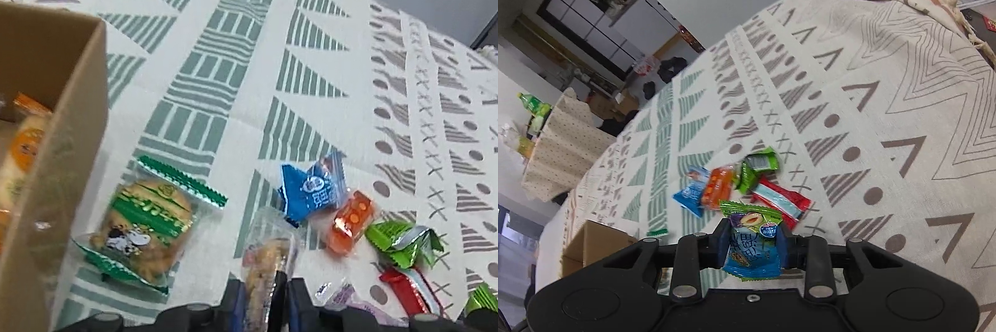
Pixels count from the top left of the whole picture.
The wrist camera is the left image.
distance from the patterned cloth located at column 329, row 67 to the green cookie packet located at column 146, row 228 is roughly 0.27 m
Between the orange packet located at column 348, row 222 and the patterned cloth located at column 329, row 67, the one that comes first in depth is the orange packet.
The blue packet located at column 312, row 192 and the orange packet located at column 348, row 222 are 0.03 m apart.
